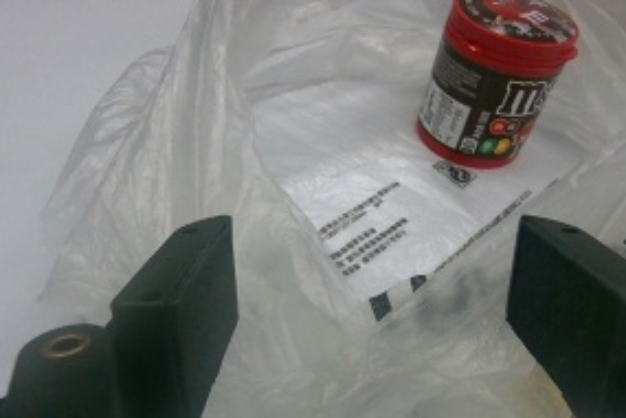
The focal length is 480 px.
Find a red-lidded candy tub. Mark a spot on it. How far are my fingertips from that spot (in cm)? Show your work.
Where the fingertips would meet: at (363, 243), depth ≈ 10.8 cm
Red-lidded candy tub: at (497, 78), depth ≈ 23.3 cm
Ahead = object depth - fingertip depth = 23.3 - 10.8 = 12.5 cm
Right of the fingertips ≈ 7.1 cm
Down from the fingertips ≈ -8.6 cm
Distance = √(ahead² + right² + down²) = √(12.5² + 7.1² + (-8.6)²) = 16.8 cm
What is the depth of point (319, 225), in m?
0.228
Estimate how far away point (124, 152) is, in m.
0.160
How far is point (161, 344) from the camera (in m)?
0.072
